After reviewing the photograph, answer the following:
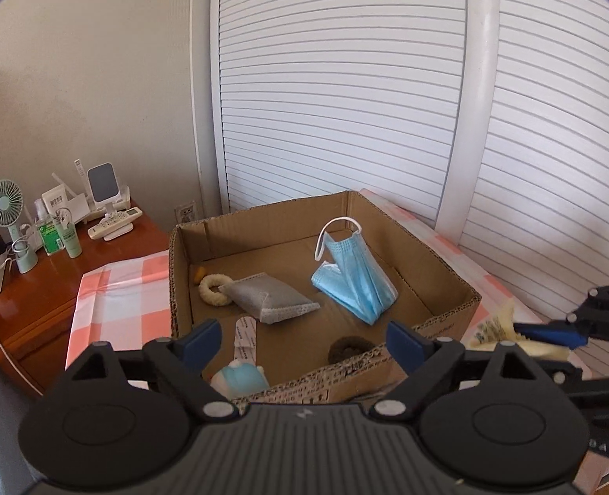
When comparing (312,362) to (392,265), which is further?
(392,265)

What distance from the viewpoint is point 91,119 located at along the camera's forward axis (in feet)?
1.942

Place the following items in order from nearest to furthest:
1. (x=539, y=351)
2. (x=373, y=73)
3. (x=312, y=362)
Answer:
1. (x=539, y=351)
2. (x=312, y=362)
3. (x=373, y=73)

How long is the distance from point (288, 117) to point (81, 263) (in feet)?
1.879

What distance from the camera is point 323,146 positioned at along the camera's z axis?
0.631 m

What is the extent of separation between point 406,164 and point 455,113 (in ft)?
0.462

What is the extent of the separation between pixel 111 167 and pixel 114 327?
1.361 ft

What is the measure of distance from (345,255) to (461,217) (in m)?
0.290

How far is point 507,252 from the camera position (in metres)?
0.398

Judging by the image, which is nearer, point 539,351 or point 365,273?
point 539,351

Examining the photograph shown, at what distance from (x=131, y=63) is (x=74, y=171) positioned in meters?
0.347

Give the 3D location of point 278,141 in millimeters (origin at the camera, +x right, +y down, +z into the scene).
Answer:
(-68, -275, 722)

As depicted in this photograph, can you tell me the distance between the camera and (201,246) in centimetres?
36.3

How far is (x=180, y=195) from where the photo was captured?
0.939 metres

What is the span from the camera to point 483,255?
0.435 m

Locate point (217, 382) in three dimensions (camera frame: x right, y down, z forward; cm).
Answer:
(-6.3, 9.7, 18.9)

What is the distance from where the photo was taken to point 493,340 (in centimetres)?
14.9

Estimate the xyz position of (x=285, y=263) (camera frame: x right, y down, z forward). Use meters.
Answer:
(-0.025, 0.021, 0.376)

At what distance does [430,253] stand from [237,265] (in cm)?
23.4

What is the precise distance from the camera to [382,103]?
0.486 meters

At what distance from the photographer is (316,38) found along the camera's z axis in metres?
0.506

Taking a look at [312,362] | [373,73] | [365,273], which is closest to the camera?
[312,362]
